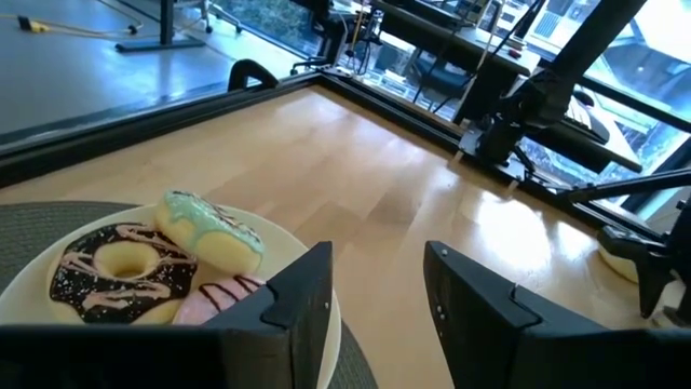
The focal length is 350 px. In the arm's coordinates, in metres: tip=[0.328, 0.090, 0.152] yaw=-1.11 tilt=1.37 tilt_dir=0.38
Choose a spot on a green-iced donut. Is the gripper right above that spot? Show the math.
Green-iced donut: at (211, 228)
Where the gripper would land: below the image
Offset right in the image ≈ -0.070 m
Offset up in the image ≈ 0.091 m
Image right, in the arm's axes = (cos(yaw), sin(yaw)) = (cos(-1.11), sin(-1.11)) = (0.445, -0.896)
Image up, in the arm's axes = (-sin(yaw), cos(yaw)) = (0.896, 0.445)
Move = offset right × image right + offset up × image up = -0.070 × (0.445, -0.896) + 0.091 × (0.896, 0.445) = (0.050, 0.103) m
New position = tip + move = (0.328, 0.090) + (0.050, 0.103) = (0.378, 0.193) m
Length of the move = √(0.050² + 0.103²) = 0.114 m
Lined up (within 0.02 m)? 0.114 ≥ 0.02, so no
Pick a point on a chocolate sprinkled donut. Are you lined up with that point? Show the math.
Chocolate sprinkled donut: at (120, 271)
Where the gripper would land: below the image
Offset right in the image ≈ -0.116 m
Offset up in the image ≈ 0.077 m
Image right, in the arm's axes = (cos(yaw), sin(yaw)) = (cos(-1.11), sin(-1.11)) = (0.445, -0.896)
Image up, in the arm's axes = (-sin(yaw), cos(yaw)) = (0.896, 0.445)
Move = offset right × image right + offset up × image up = -0.116 × (0.445, -0.896) + 0.077 × (0.896, 0.445) = (0.017, 0.138) m
New position = tip + move = (0.328, 0.090) + (0.017, 0.138) = (0.345, 0.228) m
Length of the move = √(0.017² + 0.138²) = 0.139 m
Lined up (within 0.02 m)? 0.139 ≥ 0.02, so no
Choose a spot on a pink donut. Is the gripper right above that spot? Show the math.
Pink donut: at (211, 303)
Where the gripper would land: below the image
Offset right in the image ≈ -0.056 m
Offset up in the image ≈ 0.062 m
Image right, in the arm's axes = (cos(yaw), sin(yaw)) = (cos(-1.11), sin(-1.11)) = (0.445, -0.896)
Image up, in the arm's axes = (-sin(yaw), cos(yaw)) = (0.896, 0.445)
Move = offset right × image right + offset up × image up = -0.056 × (0.445, -0.896) + 0.062 × (0.896, 0.445) = (0.031, 0.078) m
New position = tip + move = (0.328, 0.090) + (0.031, 0.078) = (0.359, 0.168) m
Length of the move = √(0.031² + 0.078²) = 0.084 m
Lined up (within 0.02 m)? 0.084 ≥ 0.02, so no
